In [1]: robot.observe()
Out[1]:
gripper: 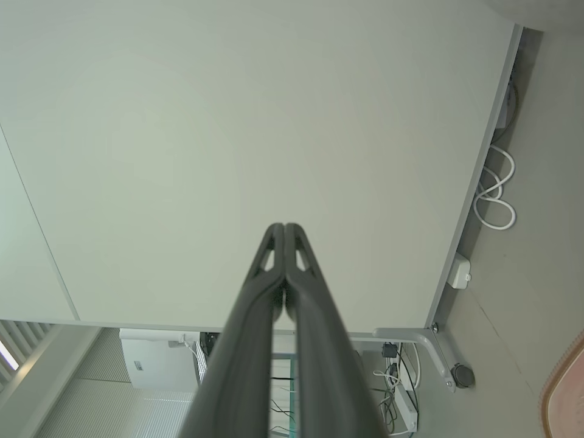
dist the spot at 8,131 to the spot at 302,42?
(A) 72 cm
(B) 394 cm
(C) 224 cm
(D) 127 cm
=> A
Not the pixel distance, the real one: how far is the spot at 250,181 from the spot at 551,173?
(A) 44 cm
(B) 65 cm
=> B
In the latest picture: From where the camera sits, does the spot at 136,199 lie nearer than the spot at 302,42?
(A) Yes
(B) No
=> B
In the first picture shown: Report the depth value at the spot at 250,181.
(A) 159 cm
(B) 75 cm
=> B
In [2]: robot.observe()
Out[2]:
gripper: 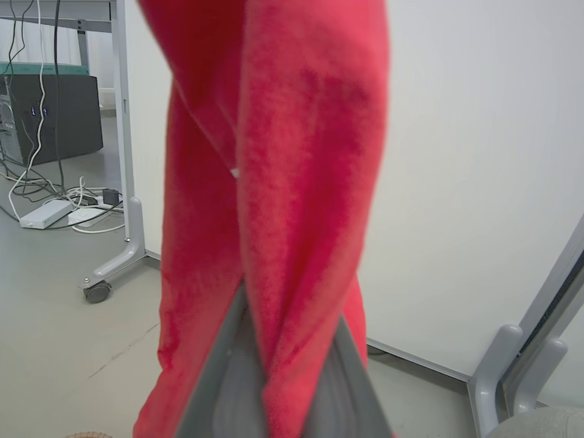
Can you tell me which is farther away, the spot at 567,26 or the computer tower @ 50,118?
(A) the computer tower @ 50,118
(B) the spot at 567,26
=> A
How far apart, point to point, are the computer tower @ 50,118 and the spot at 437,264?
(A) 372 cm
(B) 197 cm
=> B
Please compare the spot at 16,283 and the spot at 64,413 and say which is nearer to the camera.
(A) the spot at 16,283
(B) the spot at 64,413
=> B
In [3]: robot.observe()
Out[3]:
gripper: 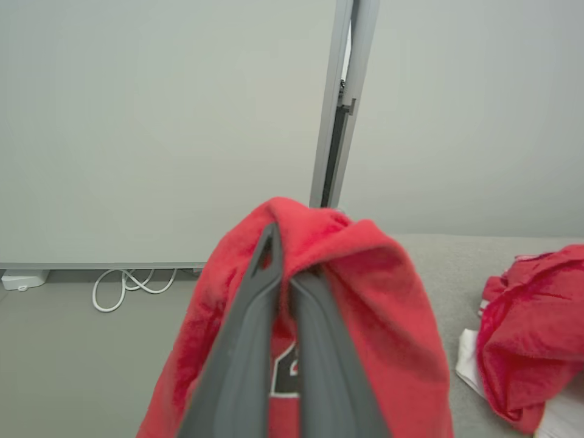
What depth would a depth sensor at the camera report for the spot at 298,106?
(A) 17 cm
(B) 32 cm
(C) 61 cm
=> C
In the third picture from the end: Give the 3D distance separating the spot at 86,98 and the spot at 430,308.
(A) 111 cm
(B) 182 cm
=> A
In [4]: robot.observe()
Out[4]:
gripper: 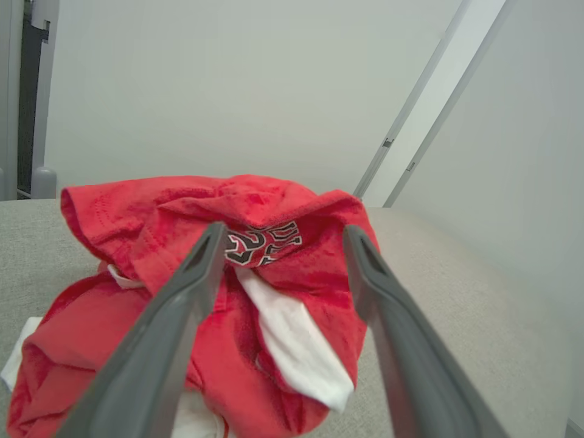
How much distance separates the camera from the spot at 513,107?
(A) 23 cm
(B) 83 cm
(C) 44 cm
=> B
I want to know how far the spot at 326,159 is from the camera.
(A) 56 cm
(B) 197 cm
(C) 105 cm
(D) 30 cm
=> C
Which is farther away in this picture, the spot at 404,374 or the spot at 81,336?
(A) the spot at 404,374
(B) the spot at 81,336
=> B
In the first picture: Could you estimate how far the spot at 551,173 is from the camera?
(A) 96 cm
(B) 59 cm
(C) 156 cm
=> B
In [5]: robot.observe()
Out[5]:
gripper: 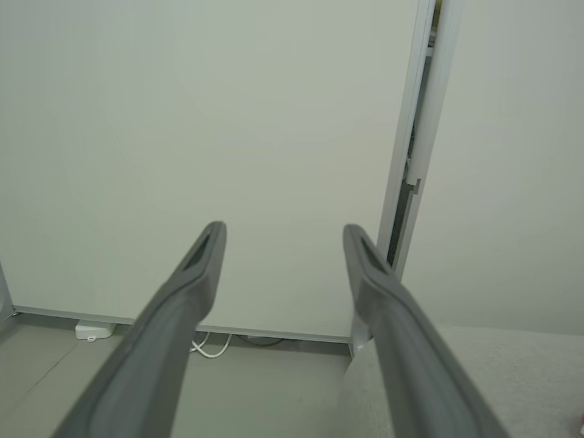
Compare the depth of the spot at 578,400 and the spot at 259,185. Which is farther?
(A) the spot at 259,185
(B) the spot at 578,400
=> A
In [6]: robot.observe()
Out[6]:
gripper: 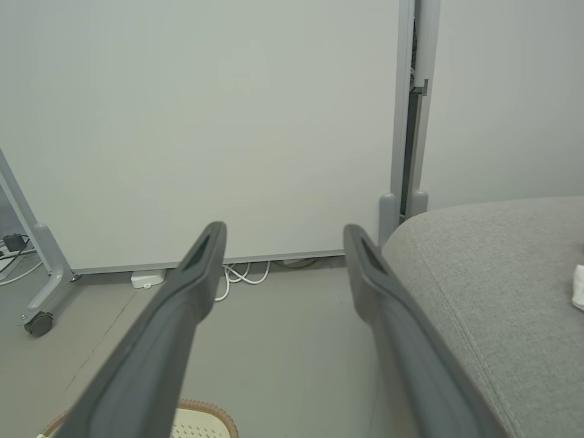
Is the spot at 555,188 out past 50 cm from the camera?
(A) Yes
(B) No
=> A
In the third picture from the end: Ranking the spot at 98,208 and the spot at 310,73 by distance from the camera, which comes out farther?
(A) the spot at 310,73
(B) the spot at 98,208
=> A
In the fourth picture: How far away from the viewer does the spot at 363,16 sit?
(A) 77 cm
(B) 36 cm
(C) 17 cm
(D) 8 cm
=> A
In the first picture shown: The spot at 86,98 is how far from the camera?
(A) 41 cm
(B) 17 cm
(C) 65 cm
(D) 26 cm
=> C
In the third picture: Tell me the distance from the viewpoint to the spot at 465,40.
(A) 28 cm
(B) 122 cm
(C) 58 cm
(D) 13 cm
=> C
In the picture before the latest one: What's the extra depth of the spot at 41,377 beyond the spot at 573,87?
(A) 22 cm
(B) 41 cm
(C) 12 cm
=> C
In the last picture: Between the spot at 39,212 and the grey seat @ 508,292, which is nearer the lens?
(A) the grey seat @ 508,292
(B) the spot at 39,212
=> A
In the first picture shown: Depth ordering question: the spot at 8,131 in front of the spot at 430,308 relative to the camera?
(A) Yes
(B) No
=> A
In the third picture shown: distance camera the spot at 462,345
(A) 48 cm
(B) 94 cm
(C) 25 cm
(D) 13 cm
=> C
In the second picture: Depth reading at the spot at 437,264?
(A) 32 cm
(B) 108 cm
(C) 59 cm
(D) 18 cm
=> C
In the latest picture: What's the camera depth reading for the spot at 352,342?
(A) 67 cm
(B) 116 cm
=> A
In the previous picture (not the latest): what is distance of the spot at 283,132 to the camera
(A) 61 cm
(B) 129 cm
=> A
